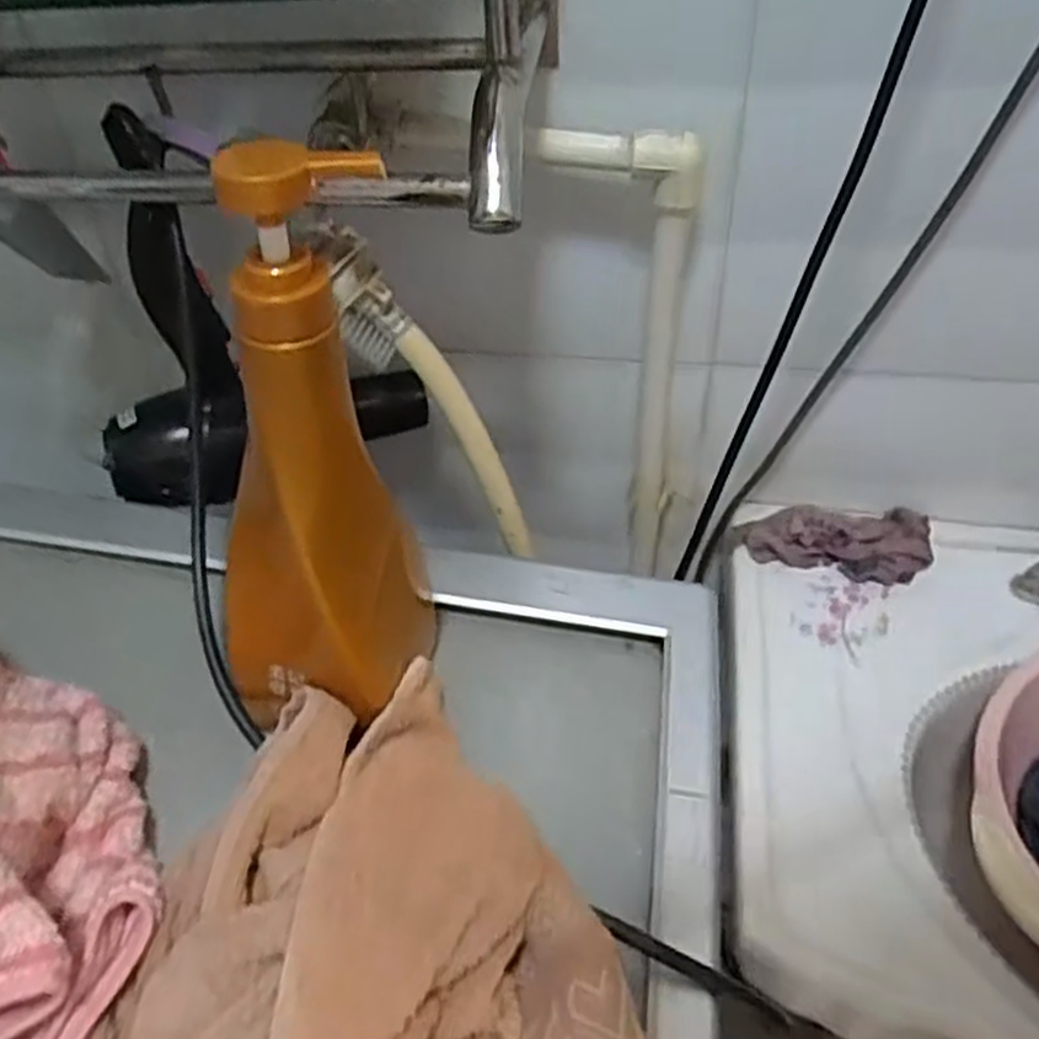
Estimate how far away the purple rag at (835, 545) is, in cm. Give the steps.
Edges: (739, 541), (932, 547)
Real size ≈ 15.0 cm
Apparent size = √((932 - 739)² + (547 - 541)²) = 193 px
Focal length ≈ 920 px
Distance = focal length · real size / apparent size = 920 · 15.0 / 193 = 71.5 cm
